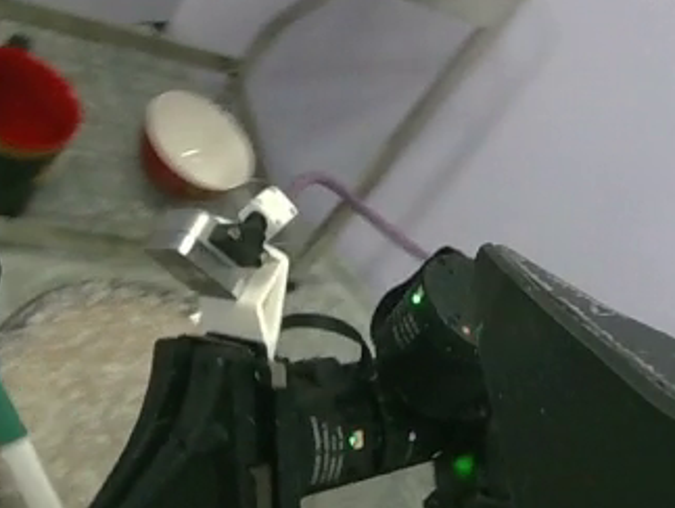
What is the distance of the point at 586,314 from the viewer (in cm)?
11.0

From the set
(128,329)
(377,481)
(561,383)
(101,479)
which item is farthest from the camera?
(377,481)

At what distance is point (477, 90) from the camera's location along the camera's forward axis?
845 mm

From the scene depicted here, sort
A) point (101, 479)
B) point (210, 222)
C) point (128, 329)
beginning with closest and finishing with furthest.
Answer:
point (210, 222) → point (101, 479) → point (128, 329)

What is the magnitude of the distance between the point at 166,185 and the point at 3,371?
23.6 centimetres

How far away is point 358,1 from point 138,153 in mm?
299

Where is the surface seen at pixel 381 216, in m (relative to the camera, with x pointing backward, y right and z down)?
(-0.943, 0.048, -0.044)

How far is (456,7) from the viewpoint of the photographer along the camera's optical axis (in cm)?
62.4

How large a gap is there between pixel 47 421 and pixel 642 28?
0.605 meters

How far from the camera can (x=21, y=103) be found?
65.0 centimetres

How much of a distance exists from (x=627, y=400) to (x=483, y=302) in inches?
2.25

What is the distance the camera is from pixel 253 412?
352mm

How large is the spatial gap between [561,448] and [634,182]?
0.725 meters

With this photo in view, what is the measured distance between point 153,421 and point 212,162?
0.432 metres

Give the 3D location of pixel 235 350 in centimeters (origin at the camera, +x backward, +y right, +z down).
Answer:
(-35.6, -4.5, 4.1)

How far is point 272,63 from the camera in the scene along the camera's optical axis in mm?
981

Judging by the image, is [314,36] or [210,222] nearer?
[210,222]

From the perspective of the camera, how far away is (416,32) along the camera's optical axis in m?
0.866

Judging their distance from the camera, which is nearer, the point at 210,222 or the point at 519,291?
the point at 519,291

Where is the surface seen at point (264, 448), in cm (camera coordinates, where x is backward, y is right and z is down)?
(-35.7, -3.2, 8.2)

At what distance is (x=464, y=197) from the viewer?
0.882 meters

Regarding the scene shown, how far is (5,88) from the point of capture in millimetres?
639

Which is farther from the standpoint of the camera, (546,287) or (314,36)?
(314,36)
